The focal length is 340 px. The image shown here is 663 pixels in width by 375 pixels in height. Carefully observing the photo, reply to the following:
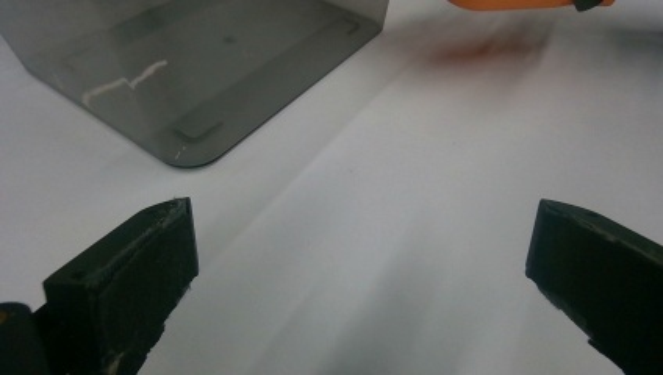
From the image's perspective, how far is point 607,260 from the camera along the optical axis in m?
0.067

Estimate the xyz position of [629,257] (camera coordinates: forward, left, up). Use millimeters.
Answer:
(63, -55, -13)

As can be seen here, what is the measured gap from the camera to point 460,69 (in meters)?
0.271

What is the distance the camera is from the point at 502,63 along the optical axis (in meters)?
0.284

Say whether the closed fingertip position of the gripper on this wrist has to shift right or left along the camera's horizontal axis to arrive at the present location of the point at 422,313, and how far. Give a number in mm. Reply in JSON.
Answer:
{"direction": "right", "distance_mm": 31}

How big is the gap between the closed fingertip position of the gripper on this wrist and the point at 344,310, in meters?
0.056

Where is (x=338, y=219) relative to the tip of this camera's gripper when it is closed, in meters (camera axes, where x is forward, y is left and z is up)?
(0.061, 0.006, -0.009)

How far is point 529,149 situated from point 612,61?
171 mm

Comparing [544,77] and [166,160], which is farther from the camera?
[544,77]

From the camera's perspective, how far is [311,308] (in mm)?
146

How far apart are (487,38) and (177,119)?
27.5cm

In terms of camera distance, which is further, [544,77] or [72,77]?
[544,77]

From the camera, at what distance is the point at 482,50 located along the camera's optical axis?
0.961 feet

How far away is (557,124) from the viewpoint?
240mm

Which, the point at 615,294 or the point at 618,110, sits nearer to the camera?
the point at 615,294

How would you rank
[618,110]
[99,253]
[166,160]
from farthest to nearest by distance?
1. [618,110]
2. [166,160]
3. [99,253]

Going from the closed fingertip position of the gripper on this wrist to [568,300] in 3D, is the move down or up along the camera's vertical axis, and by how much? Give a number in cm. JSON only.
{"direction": "down", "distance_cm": 1.8}

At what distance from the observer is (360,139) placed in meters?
0.212

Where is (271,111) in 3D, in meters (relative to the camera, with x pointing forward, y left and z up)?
(0.215, 0.038, 0.048)

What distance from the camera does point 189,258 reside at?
0.279ft

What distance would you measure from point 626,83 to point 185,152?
34.8cm

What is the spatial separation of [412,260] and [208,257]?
0.096m

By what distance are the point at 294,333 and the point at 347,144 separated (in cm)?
11.3

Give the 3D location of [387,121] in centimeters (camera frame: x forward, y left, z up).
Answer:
(22.5, -3.7, 4.4)

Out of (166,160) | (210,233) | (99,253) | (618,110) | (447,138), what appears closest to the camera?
(99,253)

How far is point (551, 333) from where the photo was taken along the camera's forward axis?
0.488 ft

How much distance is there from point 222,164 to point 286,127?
0.047 m
